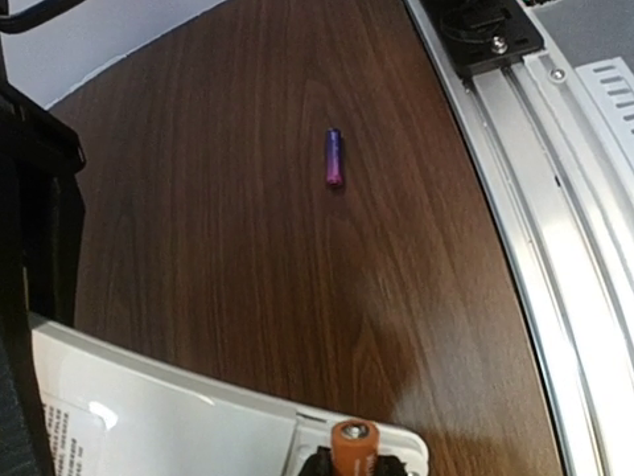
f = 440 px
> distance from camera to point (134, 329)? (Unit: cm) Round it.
31 cm from the camera.
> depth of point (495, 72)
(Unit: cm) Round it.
Maybe 28 cm.
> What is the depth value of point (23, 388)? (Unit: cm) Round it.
Close to 8 cm.
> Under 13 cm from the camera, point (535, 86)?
No
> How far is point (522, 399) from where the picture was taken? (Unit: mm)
Point (522, 399) sits about 197 mm away.
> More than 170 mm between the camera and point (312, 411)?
No
